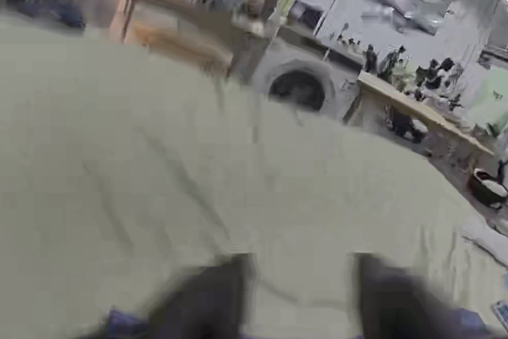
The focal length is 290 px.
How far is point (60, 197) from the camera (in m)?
0.308
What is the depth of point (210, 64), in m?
1.758
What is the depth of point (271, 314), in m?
0.342
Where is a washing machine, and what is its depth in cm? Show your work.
Position in the image: (302, 73)
Endpoints: (263, 55), (354, 96)
Span in pixels = √((354 − 263)² + (96 − 55)²) = 100 px
Real span ≈ 62.6 cm
Depth = focal length × real span / span in pixels = 290 × 62.6 / 100 = 181.5 cm
